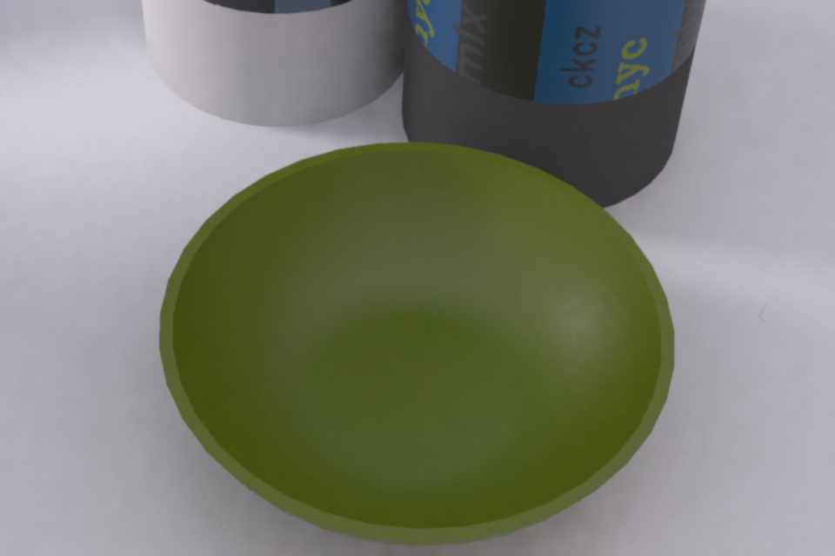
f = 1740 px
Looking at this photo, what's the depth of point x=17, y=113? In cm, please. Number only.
47.3
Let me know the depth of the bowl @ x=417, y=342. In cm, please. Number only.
42.2
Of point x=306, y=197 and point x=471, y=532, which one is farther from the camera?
point x=306, y=197
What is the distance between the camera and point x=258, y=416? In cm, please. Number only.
40.0
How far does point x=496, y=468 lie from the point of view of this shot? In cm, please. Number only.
39.8
